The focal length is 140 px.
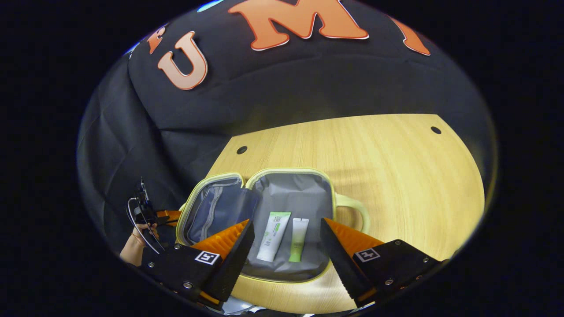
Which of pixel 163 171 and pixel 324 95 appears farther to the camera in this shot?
pixel 163 171

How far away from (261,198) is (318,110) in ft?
1.337

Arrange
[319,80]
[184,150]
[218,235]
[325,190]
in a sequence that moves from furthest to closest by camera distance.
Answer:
1. [184,150]
2. [319,80]
3. [325,190]
4. [218,235]

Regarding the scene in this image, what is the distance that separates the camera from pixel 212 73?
35.9 centimetres

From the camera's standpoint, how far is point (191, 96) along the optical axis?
1.410 feet

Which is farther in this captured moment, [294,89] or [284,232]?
[294,89]

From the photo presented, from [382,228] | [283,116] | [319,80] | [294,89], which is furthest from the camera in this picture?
[283,116]

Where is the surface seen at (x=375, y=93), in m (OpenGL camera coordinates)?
(0.332, 0.278, -0.365)

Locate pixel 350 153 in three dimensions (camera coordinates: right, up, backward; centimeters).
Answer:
(20.6, 3.1, -39.7)

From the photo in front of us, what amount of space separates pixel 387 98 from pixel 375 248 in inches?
21.91

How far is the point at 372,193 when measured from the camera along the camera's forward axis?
28.6 centimetres

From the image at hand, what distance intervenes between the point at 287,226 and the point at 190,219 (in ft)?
0.982

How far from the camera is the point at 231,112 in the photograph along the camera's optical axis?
52.5cm

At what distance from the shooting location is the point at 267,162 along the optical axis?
1.613 ft

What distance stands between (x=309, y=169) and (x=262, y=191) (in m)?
0.142

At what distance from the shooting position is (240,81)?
39.7 cm

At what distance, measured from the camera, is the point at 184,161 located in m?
0.652

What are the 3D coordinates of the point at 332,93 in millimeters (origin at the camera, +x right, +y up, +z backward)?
(170, 270, -412)

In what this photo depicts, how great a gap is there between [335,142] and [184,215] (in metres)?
0.556

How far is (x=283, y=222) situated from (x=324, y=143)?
0.320 meters

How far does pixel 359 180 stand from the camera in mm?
323

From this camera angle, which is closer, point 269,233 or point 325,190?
point 269,233

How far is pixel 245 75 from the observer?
37.6cm
